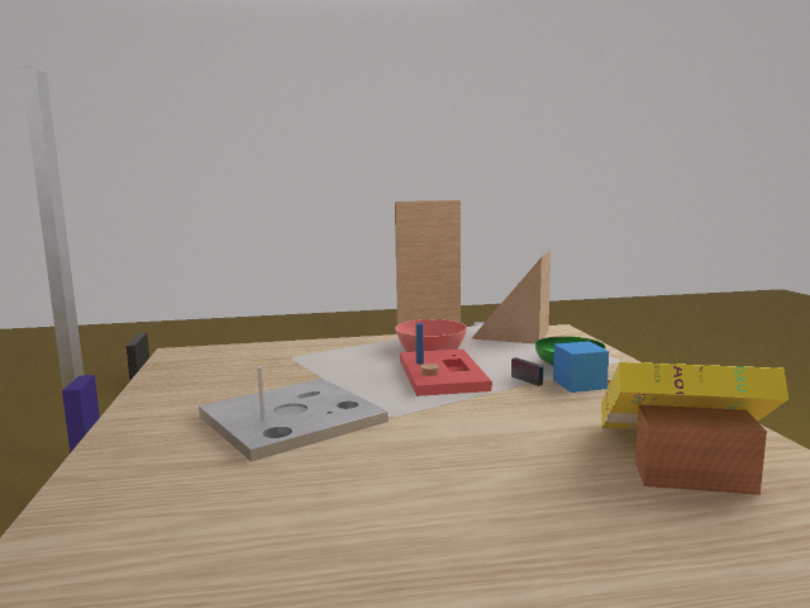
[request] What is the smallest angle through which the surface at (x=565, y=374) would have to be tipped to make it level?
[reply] 90°.
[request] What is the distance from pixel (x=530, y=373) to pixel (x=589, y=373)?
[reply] 7 cm.
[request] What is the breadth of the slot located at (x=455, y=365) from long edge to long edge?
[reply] 3 cm.
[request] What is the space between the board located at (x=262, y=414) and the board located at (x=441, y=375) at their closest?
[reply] 7 cm.
